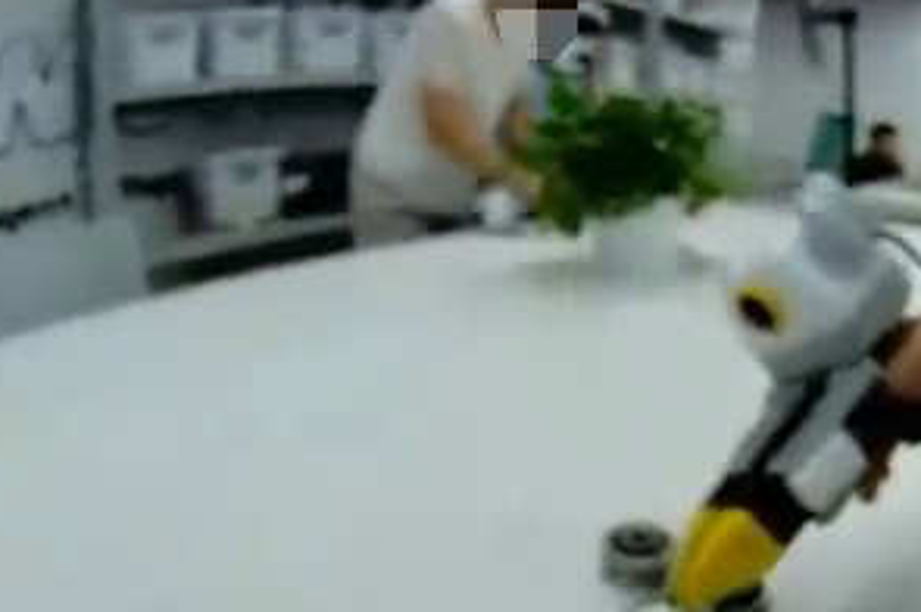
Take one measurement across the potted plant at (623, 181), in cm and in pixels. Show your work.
Actual size ≈ 29.3 cm
Edges: (523, 162), (714, 199)
Size in pixels = √((714 − 523)² + (199 − 162)²) = 195 px
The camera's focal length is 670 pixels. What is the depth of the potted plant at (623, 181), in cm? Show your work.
Depth = focal length × actual size / size in pixels = 670 × 29.3 / 195 = 100.7 cm
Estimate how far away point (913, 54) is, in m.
4.059
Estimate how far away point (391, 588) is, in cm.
33.7
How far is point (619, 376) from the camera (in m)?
0.627
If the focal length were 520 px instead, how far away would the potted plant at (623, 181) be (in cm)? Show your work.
Depth = focal length × actual size / size in pixels = 520 × 29.3 / 195 = 78.1 cm
